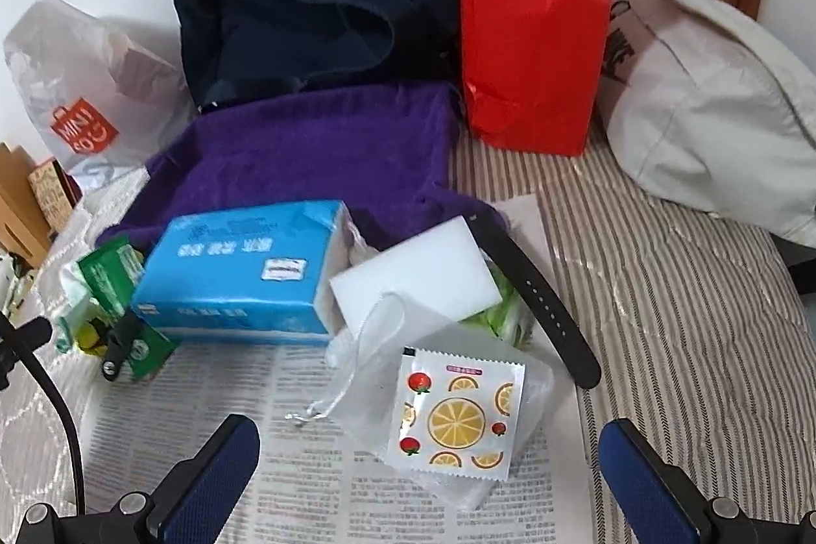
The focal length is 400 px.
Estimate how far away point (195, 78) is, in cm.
41.5
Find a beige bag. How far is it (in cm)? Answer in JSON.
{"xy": [739, 117], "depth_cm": 19.7}
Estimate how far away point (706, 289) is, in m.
0.256
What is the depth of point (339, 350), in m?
0.230
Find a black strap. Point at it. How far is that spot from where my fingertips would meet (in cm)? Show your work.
Where the fingertips would meet: pixel (432, 415), depth: about 12.9 cm
Black strap: pixel (541, 298), depth: about 23.6 cm
Forward = object depth - fingertip depth = 23.6 - 12.9 = 10.7 cm
Right of the fingertips: about 6.7 cm
Down from the fingertips: about -4.0 cm
Straight-line distance = sqrt(forward^2 + right^2 + down^2) = sqrt(10.7^2 + 6.7^2 + (-4.0)^2) = 13.2 cm
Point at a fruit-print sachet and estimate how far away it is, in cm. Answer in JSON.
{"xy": [454, 415], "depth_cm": 19.7}
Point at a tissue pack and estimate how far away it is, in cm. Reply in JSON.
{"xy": [240, 272], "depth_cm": 22.5}
